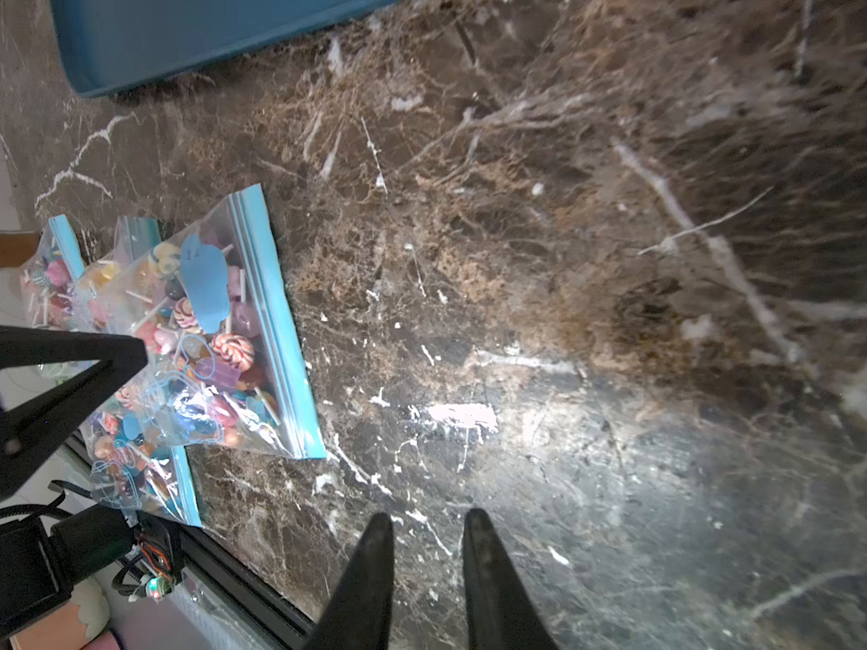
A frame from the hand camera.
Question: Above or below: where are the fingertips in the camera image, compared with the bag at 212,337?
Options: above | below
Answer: below

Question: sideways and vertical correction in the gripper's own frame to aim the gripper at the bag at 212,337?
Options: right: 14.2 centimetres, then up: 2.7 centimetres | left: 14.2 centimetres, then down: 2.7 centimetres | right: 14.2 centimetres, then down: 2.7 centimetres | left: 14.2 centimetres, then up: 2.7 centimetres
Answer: left: 14.2 centimetres, then down: 2.7 centimetres

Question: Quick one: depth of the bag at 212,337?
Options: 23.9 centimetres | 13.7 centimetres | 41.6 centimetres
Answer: 23.9 centimetres

